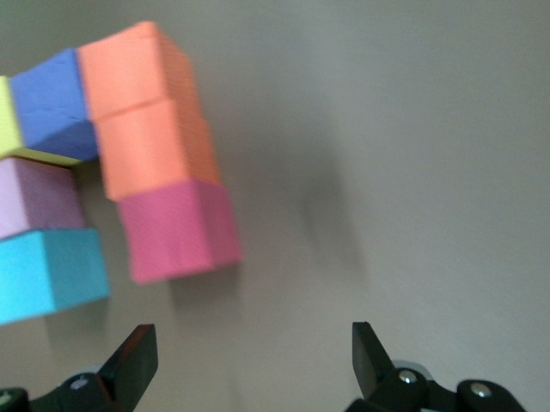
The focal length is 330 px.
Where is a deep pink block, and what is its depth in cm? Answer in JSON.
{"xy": [180, 227], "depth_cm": 21.8}
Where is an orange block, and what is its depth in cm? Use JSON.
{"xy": [155, 146], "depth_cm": 22.7}
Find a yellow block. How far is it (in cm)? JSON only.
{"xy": [12, 148], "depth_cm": 25.4}
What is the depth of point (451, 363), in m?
0.230
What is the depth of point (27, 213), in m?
0.254
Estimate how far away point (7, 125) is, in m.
0.255
